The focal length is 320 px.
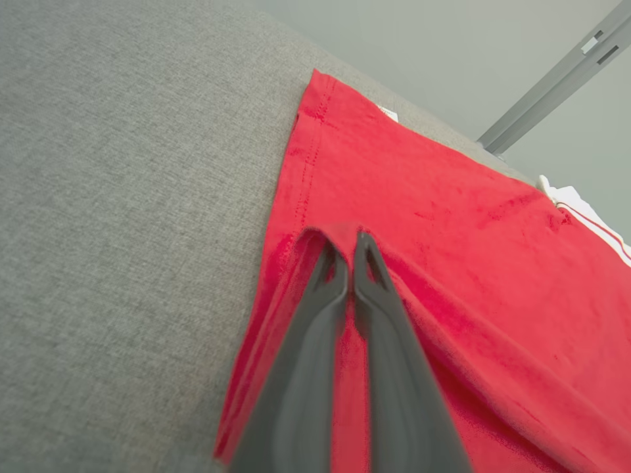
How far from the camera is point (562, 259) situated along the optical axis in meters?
0.230

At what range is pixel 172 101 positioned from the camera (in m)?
0.165

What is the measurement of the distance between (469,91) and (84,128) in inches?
23.09

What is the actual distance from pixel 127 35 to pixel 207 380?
7.36 inches

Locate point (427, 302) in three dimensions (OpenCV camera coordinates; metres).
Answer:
(0.056, 0.033, 0.158)

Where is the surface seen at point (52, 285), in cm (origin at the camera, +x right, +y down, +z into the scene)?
(-8.4, 1.6, 10.7)

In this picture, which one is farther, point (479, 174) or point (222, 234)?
point (479, 174)

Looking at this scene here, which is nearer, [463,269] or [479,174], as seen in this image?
[463,269]

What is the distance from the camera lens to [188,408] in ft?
0.344

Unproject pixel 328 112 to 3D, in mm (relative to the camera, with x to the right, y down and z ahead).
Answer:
(9, -82, 210)

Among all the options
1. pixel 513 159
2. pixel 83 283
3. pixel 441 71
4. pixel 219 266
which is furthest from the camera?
pixel 513 159

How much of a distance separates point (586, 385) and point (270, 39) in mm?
309

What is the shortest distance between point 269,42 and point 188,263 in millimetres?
190

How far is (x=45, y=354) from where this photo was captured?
0.321 feet

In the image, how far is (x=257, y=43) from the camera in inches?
8.96

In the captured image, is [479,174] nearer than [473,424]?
No

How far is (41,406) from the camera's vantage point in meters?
0.092

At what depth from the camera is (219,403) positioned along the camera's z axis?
0.356 ft

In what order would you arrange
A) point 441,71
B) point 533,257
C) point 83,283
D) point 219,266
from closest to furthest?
point 83,283
point 219,266
point 533,257
point 441,71

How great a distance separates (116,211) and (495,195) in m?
0.237

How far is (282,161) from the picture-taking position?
0.571 feet

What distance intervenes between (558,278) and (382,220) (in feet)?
0.476

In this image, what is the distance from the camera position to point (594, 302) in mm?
216
